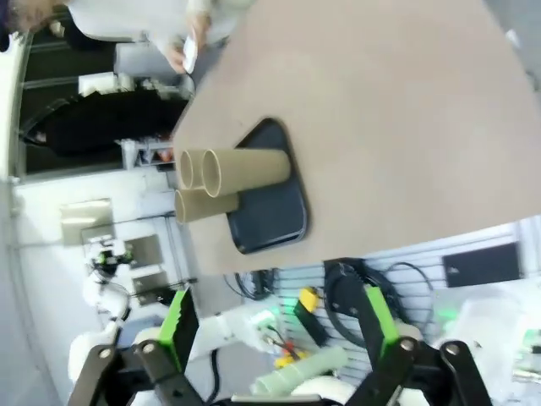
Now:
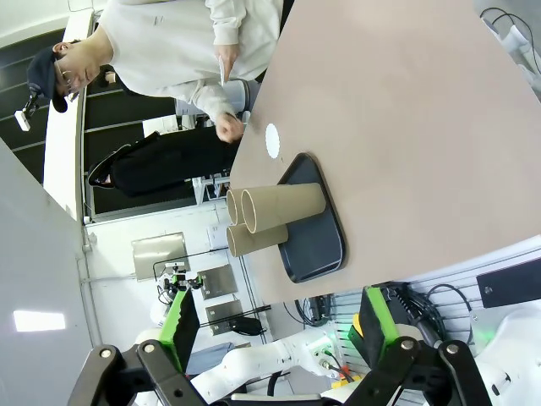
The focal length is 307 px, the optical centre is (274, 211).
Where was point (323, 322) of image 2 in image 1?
[265, 296]
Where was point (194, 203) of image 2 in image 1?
[124, 168]
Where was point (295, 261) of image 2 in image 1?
[245, 231]
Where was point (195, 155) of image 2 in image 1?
[133, 117]
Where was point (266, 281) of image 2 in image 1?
[207, 251]
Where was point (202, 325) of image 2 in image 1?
[128, 295]
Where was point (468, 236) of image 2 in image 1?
[454, 214]
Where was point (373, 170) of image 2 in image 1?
[352, 141]
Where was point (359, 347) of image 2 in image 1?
[306, 323]
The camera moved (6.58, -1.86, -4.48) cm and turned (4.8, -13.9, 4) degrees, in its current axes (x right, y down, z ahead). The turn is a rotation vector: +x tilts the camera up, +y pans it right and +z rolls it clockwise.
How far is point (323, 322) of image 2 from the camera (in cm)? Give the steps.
In image 1: (265, 296)
Lens distortion: too large to triangulate
Depth by eye ~ 101.4 cm
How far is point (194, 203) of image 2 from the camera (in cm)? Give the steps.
In image 1: (124, 168)
Lens distortion: too large to triangulate
Depth by eye ~ 443.0 cm
